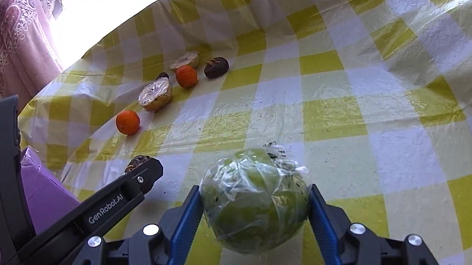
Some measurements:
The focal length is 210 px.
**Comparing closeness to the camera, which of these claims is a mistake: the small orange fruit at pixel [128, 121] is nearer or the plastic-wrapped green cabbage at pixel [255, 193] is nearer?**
the small orange fruit is nearer

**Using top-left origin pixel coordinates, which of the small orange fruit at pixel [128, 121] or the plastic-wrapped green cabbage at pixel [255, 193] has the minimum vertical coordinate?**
the small orange fruit

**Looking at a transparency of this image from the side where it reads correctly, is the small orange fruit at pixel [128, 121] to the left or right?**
left

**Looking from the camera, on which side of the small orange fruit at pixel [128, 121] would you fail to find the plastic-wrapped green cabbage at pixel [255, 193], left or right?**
left

